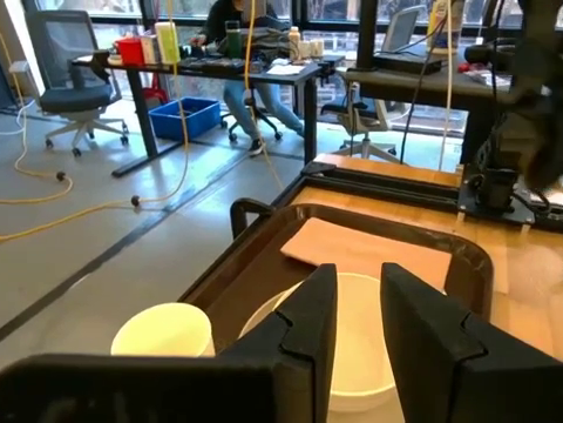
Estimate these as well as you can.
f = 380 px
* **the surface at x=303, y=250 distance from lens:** 59 cm
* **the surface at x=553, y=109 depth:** 33 cm
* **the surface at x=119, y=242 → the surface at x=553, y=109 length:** 208 cm
